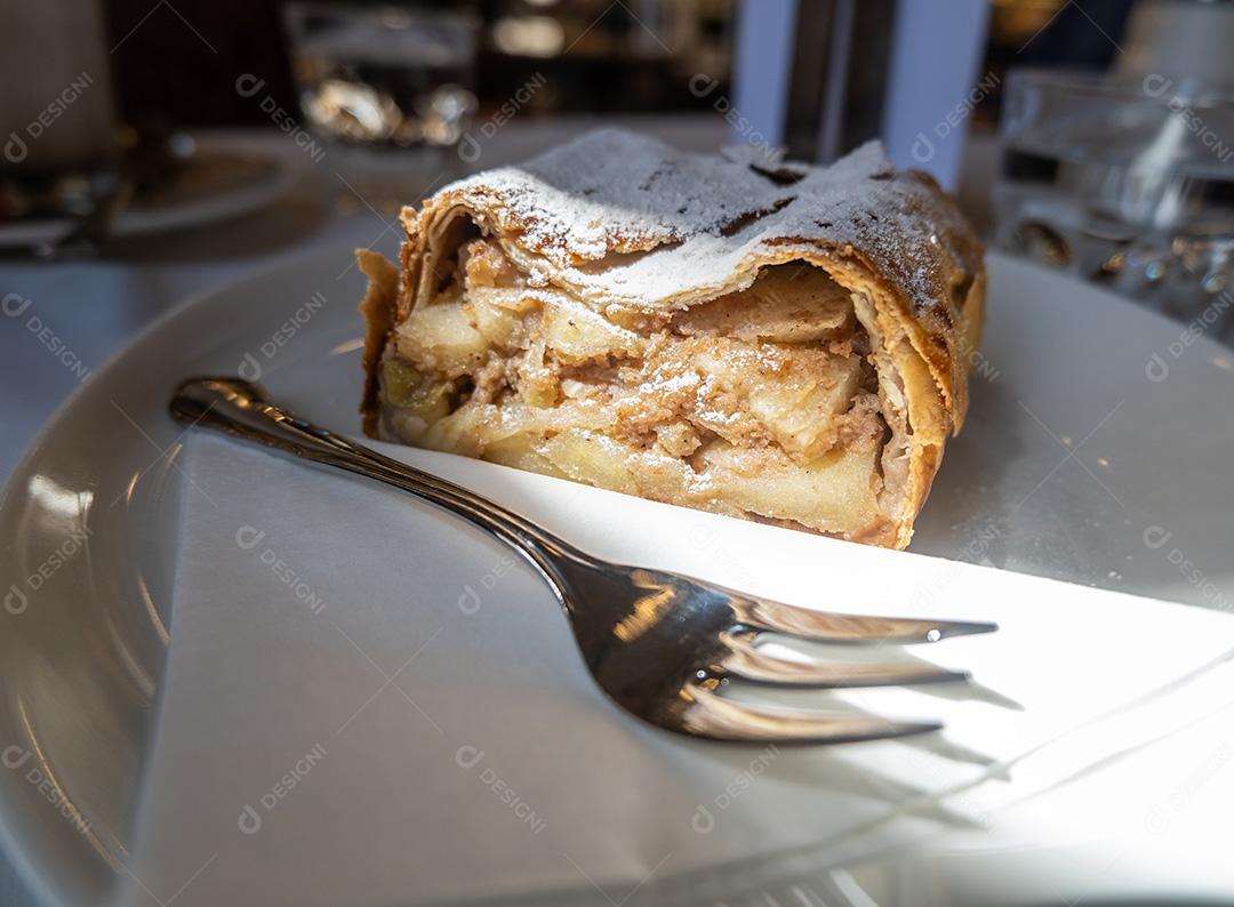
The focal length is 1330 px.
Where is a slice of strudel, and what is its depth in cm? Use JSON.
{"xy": [684, 327], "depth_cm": 24.0}
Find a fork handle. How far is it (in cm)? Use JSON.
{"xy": [359, 459], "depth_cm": 22.9}
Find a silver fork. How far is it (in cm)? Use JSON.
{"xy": [627, 605], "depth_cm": 19.9}
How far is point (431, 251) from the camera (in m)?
0.252
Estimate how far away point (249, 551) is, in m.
0.204
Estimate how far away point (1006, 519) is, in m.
0.238
